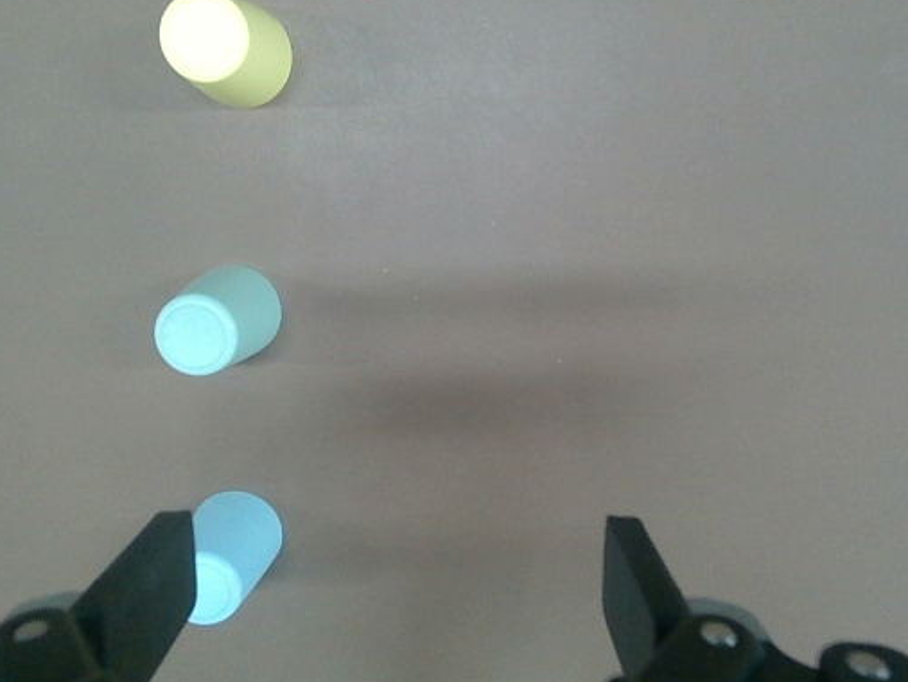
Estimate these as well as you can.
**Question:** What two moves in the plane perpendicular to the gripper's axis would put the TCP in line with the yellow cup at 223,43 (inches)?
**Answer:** left: 5.1 inches, up: 6.8 inches

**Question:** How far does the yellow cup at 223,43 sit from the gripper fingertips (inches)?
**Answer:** about 14.2 inches

